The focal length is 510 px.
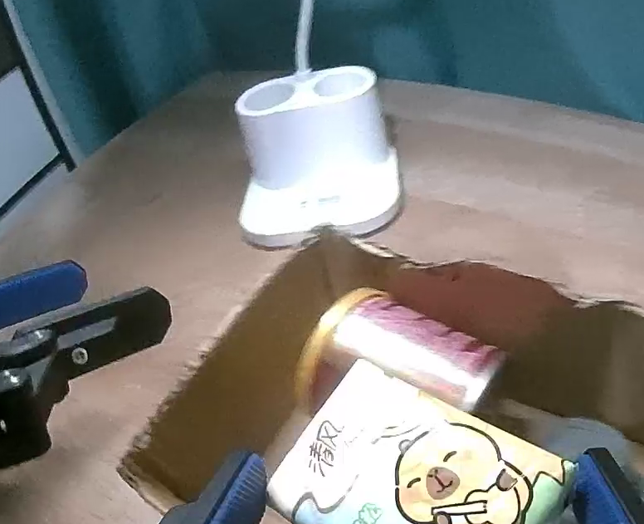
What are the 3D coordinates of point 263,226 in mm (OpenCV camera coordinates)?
(-37, -22, 319)

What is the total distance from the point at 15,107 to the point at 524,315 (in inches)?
22.16

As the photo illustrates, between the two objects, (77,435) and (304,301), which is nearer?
(304,301)

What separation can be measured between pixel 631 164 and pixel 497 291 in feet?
0.727

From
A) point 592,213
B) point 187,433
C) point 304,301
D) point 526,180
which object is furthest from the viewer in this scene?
point 526,180

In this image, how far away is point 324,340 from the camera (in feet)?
0.583

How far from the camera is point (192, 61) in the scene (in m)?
0.595

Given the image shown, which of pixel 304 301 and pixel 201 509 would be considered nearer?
pixel 201 509

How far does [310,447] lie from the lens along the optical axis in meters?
0.119

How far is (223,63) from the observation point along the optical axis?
1.933 ft

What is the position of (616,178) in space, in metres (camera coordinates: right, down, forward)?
(0.194, -0.061, 0.300)

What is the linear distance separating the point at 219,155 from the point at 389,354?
315mm

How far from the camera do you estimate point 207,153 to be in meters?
0.443

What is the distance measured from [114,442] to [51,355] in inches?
5.47

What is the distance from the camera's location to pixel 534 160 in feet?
1.089

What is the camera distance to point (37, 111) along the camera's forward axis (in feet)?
1.671

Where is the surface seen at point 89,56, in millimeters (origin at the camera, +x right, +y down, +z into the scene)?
(-273, -236, 510)

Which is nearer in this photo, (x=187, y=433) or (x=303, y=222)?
(x=187, y=433)

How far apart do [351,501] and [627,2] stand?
366 millimetres

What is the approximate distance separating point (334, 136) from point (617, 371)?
219 mm

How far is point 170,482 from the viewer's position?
0.544 feet

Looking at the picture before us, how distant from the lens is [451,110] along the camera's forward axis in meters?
0.407

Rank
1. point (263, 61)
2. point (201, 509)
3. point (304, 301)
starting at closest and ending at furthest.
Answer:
point (201, 509) < point (304, 301) < point (263, 61)
